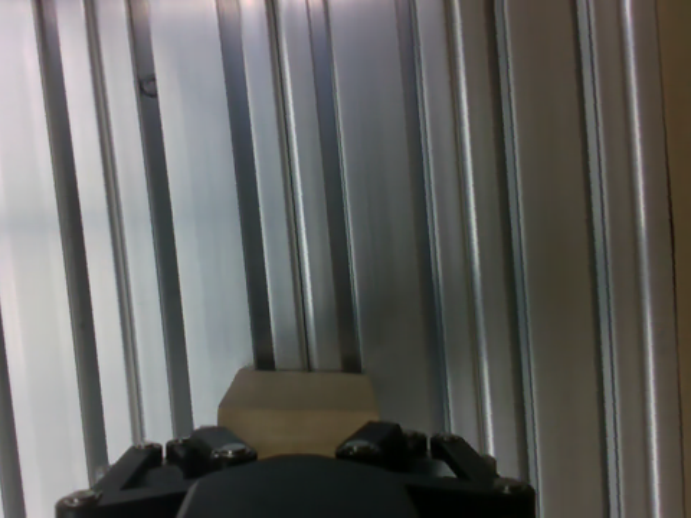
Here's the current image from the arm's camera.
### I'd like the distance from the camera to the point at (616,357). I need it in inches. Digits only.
12.4

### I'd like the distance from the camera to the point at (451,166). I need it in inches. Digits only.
11.8

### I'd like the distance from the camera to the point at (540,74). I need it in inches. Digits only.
11.8

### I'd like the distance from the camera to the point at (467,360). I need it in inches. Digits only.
12.1

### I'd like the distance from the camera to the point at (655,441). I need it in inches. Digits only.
12.6

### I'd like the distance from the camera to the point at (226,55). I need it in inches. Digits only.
11.3

